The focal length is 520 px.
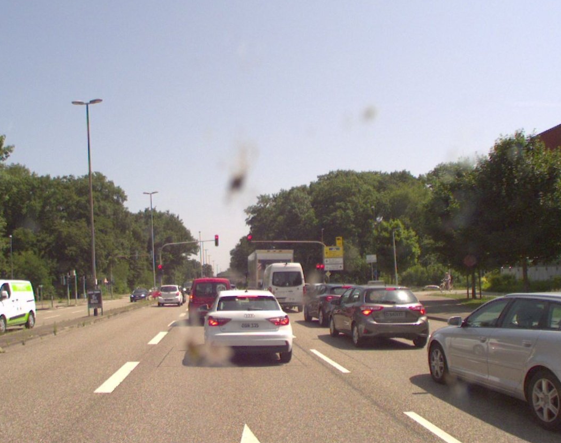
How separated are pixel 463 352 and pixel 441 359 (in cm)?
82

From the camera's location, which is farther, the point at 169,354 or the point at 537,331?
the point at 169,354

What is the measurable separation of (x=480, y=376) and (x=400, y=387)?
110 cm

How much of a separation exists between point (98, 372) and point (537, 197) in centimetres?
2270

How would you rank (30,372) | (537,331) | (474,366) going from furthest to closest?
(30,372) > (474,366) > (537,331)

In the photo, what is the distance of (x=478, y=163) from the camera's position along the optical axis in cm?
2863

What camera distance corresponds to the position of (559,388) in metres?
5.50

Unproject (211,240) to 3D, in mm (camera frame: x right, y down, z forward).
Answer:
(-7566, 2092, 54089)

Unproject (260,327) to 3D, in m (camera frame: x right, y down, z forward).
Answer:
(-0.43, 1.96, 9.62)

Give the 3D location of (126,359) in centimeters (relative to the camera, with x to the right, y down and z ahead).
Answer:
(-320, 280, 1011)

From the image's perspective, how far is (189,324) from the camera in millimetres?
19096

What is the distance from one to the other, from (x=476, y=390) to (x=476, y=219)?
2091cm

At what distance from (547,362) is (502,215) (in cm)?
2165

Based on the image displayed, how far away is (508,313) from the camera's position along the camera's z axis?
6.76 m

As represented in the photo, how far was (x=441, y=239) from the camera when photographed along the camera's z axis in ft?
106

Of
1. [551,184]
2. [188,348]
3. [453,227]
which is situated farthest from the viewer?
[453,227]

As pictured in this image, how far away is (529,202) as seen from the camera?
25.9 metres

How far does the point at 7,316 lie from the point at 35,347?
621 centimetres

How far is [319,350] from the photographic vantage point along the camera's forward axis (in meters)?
11.8

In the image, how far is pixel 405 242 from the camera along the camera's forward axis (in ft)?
181

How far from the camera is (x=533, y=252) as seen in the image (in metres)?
26.0

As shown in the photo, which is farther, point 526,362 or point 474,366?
point 474,366

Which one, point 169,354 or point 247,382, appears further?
point 169,354
